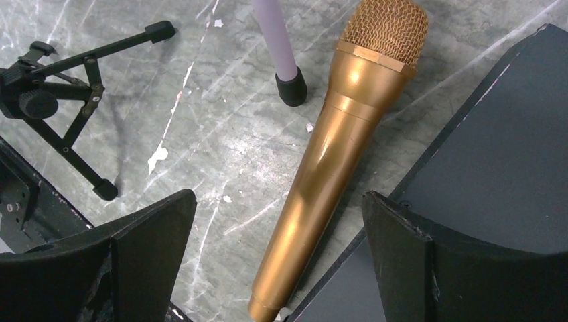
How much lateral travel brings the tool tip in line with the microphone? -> 5.1 cm to the right.
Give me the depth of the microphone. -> About 14.5 cm.
